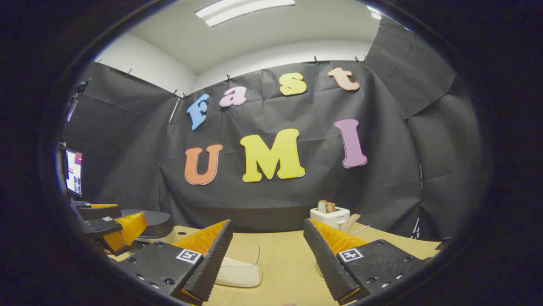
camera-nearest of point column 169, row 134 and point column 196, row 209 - Point column 196, row 209
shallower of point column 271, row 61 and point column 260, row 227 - Point column 260, row 227
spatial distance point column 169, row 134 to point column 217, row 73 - 157 cm
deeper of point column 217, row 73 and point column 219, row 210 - Point column 217, row 73
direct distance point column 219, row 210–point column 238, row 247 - 32 cm
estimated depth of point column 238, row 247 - 51 cm
